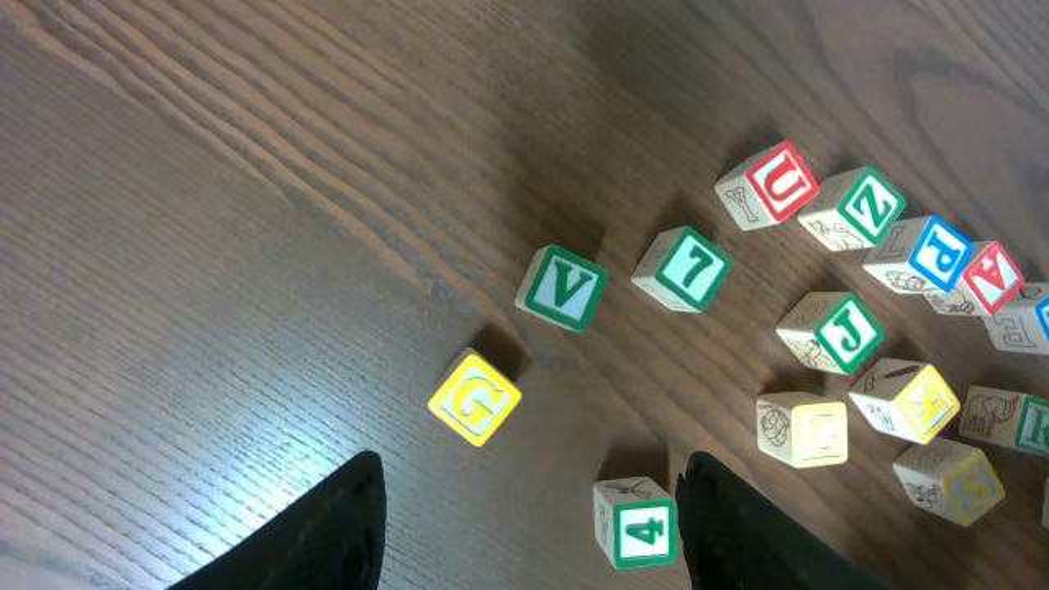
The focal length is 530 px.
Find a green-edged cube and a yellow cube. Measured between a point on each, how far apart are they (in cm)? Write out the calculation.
Green-edged cube: at (682, 269), depth ≈ 24.4 cm
Yellow cube: at (476, 400), depth ≈ 22.9 cm
Offset in the image plane ≈ 10.9 cm
Depth offset = 24.4 - 22.9 = 1.5 cm
Distance = √(offset in the image plane² + depth offset²) = √(10.9² + 1.5²) = 11.0 cm
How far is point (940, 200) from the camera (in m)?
0.30
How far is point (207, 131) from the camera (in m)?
0.24
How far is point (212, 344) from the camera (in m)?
0.24
